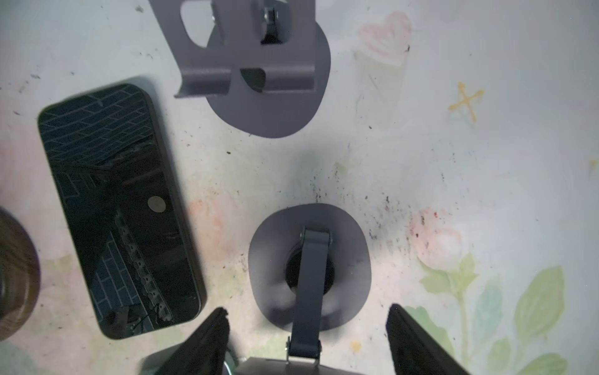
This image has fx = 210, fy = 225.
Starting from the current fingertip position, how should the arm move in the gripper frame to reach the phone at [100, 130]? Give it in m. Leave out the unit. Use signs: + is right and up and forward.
(-0.129, 0.062, 0.078)
